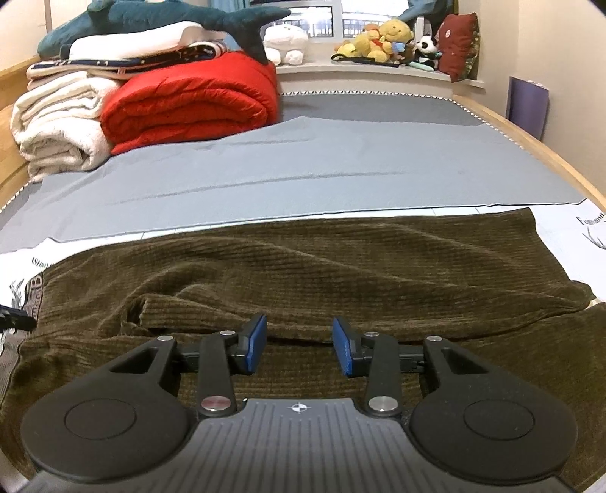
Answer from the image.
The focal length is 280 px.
* **pixel column 281, row 309 camera depth:** 303 millimeters
* **pixel column 387, row 323 camera depth:** 267 millimeters
* **pixel column 247, row 17 camera depth:** 649 millimeters
* **pixel column 508, row 297 camera depth:** 260 millimeters
* **pixel column 370, row 323 camera depth:** 271 millimeters
